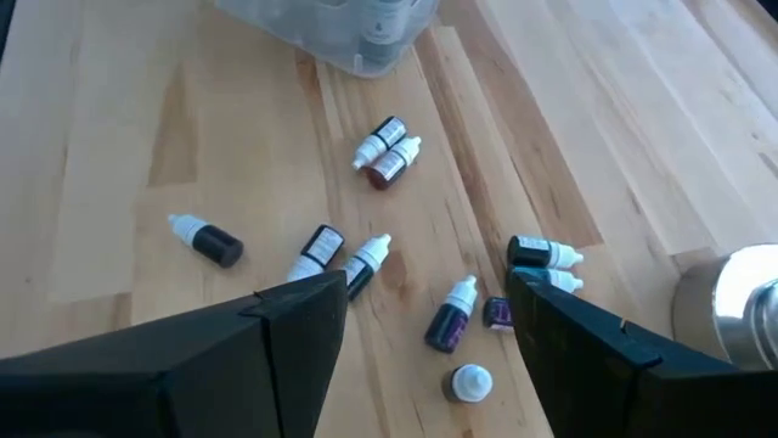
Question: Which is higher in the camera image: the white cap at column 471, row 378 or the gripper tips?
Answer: the gripper tips

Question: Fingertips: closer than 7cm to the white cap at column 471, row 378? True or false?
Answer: false

